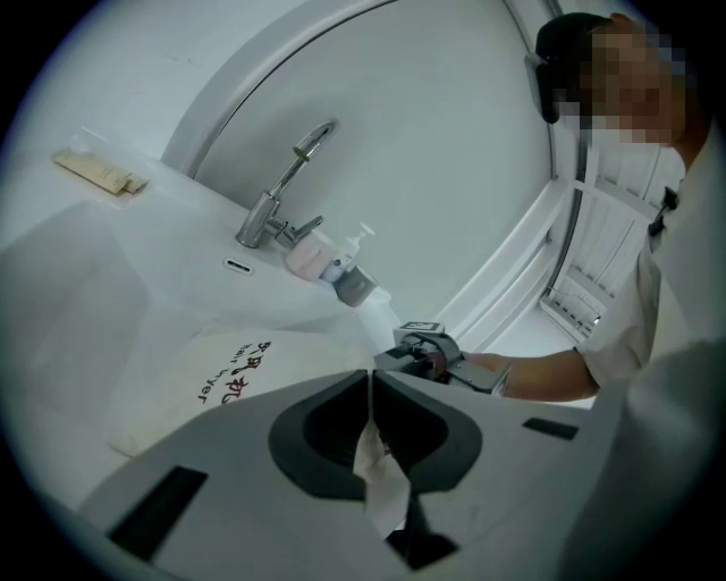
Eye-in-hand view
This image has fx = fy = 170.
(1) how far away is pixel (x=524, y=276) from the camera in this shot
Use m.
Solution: 1.766 meters
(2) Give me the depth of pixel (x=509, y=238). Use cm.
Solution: 114.1 centimeters
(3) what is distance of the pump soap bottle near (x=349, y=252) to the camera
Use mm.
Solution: 401 millimeters
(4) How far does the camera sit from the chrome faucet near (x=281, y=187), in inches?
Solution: 10.2 inches
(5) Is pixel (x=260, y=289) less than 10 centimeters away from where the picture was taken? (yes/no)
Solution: no
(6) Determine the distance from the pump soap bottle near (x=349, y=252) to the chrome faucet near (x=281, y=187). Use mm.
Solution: 202 millimeters
